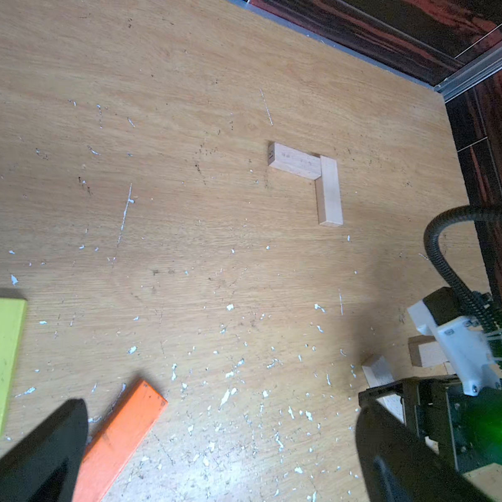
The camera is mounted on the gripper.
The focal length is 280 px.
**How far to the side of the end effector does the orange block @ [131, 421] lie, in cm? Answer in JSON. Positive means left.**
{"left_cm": 6.7}

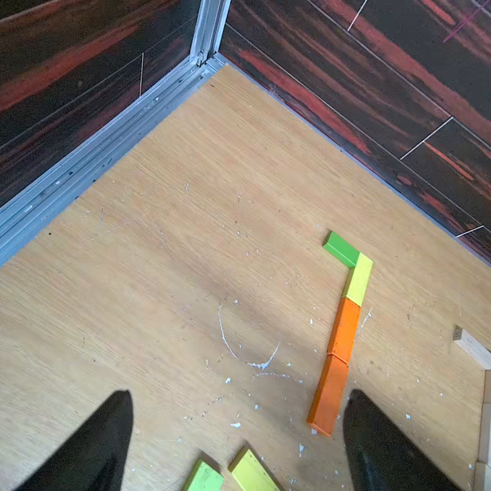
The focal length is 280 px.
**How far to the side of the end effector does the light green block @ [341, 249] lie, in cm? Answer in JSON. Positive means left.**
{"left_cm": -18.4}

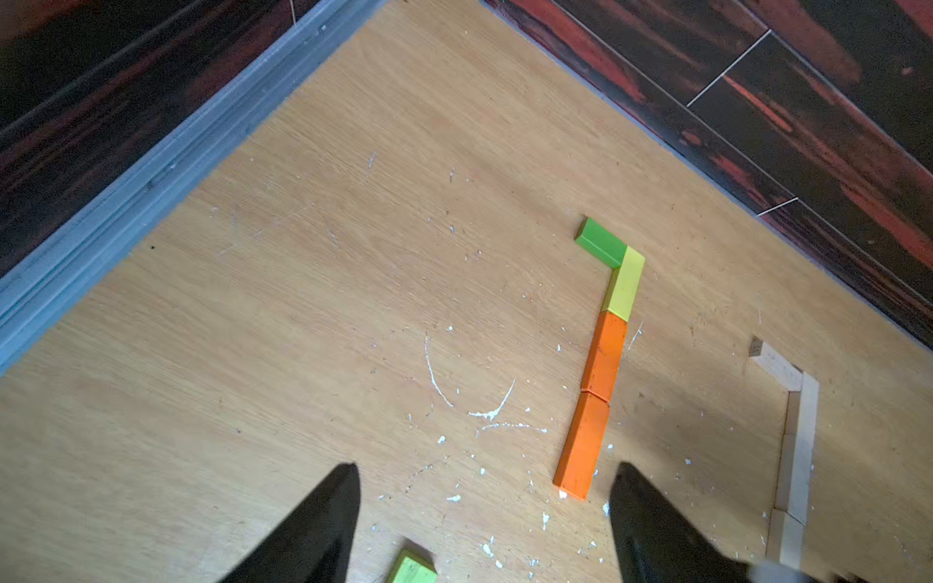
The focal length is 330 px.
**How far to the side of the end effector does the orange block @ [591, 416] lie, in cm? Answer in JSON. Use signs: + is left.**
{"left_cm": -11.3}

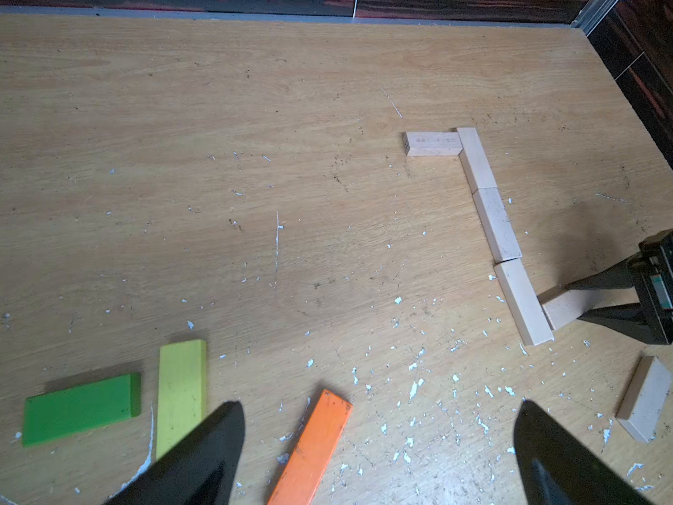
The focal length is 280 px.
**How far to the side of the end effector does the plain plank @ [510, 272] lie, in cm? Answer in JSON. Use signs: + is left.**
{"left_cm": -15.9}

